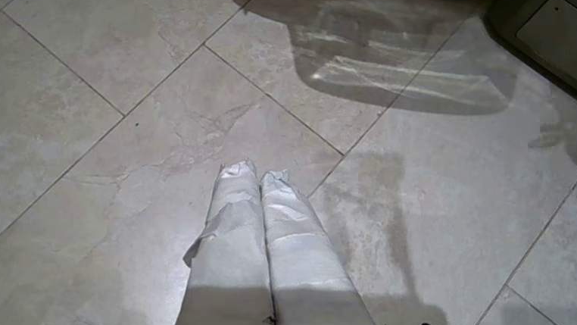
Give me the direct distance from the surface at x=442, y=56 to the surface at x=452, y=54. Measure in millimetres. Approximately 20 mm.
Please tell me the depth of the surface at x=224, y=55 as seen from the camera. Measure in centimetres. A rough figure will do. Approximately 93 cm.
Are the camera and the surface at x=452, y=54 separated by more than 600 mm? Yes.
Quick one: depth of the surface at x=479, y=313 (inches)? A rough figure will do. Approximately 32 in.
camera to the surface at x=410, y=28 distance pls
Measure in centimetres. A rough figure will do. Approximately 102 cm.
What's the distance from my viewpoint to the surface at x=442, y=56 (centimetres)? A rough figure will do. Approximately 100 cm.
